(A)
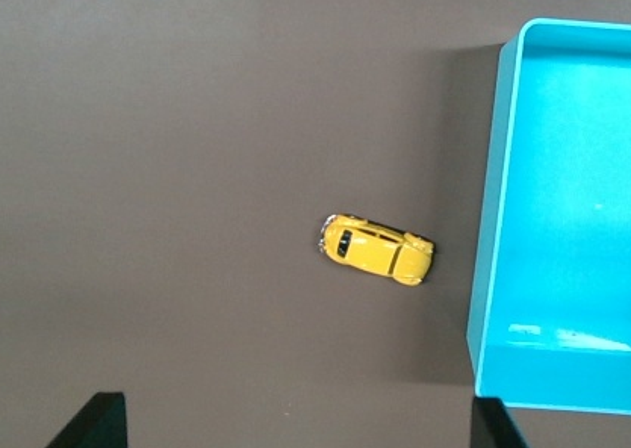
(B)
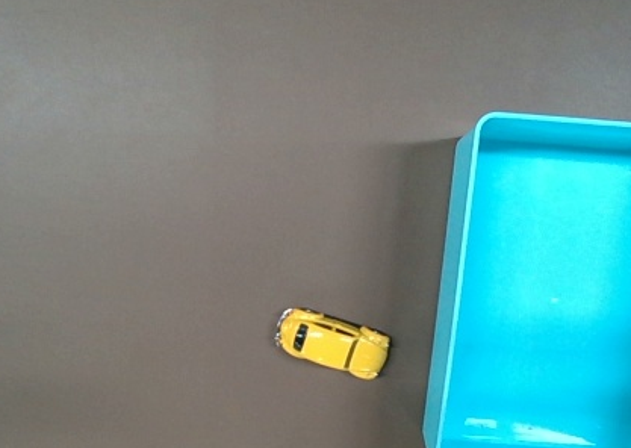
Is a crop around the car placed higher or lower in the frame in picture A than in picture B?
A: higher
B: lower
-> A: higher
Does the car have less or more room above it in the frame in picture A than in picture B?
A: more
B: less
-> B: less
